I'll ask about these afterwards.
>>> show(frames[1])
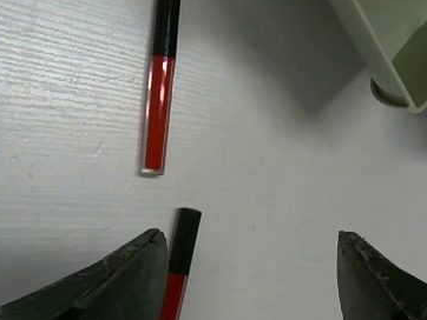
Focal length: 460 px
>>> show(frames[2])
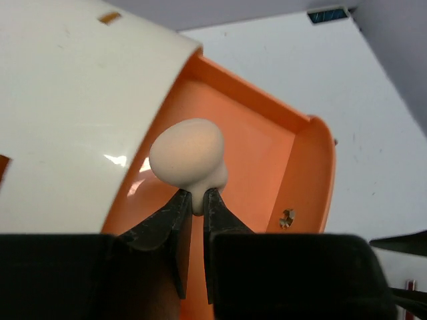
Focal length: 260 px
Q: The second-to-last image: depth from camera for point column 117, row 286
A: Point column 117, row 286 has a depth from the camera of 10.3 centimeters.
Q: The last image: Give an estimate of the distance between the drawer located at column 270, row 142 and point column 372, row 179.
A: Going straight from the drawer located at column 270, row 142 to point column 372, row 179 covers 33.2 centimeters.
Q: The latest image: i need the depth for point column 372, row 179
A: The distance from the camera to point column 372, row 179 comes out to 47.1 centimeters.
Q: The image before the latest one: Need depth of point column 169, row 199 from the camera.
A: The picture puts point column 169, row 199 at a depth of 27.7 centimeters.
